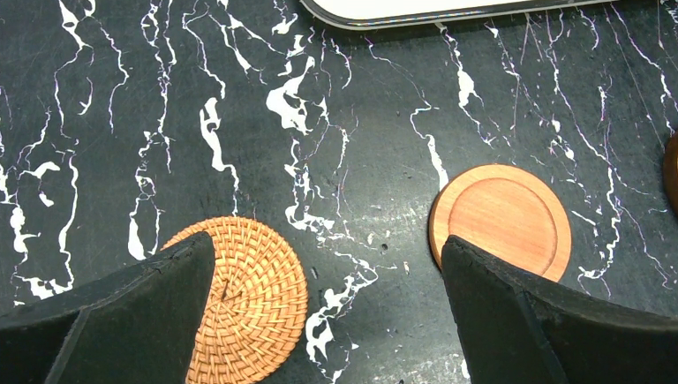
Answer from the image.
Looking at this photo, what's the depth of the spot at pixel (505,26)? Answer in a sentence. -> The depth of the spot at pixel (505,26) is 285 millimetres.
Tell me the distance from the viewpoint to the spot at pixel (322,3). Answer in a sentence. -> The image puts the spot at pixel (322,3) at a depth of 261 millimetres.
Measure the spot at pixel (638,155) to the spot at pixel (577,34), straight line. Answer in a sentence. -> In the real scene, the spot at pixel (638,155) and the spot at pixel (577,34) are separated by 99 millimetres, point to point.
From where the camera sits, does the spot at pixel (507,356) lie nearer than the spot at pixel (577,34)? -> yes
